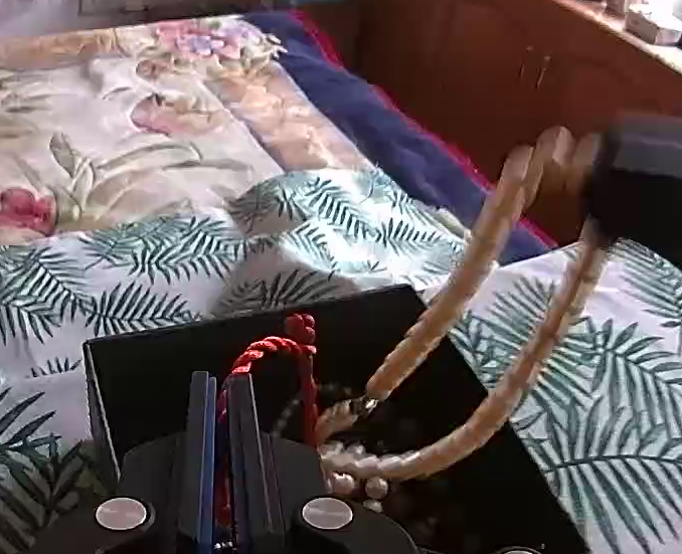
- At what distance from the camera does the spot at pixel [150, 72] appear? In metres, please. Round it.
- 1.08m
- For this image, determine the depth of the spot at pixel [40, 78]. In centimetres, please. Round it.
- 98cm
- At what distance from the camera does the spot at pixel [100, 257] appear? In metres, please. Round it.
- 0.66m
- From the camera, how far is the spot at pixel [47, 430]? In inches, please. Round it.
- 9in
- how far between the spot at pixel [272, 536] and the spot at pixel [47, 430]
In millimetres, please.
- 174mm
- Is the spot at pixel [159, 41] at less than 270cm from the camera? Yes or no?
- yes
